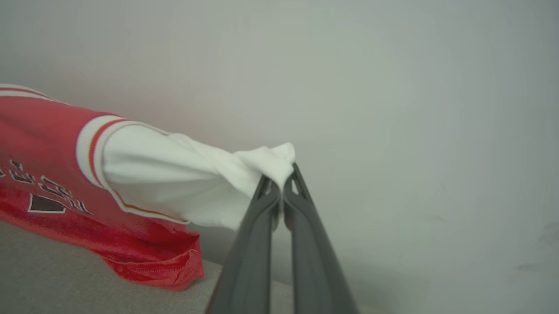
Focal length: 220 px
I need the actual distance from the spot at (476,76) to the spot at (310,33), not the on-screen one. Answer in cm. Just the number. 17.8
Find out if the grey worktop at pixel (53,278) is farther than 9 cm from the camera yes
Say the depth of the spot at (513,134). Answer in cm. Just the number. 23.8
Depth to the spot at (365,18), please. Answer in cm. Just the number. 19.9
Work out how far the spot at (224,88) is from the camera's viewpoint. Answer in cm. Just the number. 25.1
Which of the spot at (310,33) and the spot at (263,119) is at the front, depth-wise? spot at (310,33)
